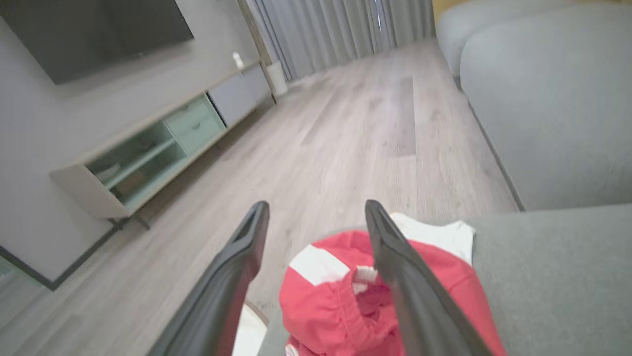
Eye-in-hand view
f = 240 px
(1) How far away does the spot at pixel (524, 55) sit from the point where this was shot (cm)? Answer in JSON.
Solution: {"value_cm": 67.9}
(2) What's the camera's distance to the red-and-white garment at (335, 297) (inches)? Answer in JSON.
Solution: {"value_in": 7.5}
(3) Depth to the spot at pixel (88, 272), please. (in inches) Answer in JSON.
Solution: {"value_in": 50.8}
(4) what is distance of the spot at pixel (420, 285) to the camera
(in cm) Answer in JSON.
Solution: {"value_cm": 6.8}
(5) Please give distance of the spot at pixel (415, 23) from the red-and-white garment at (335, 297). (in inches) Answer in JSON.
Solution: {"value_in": 138.5}
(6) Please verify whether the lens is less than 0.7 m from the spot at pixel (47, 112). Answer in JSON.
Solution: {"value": false}
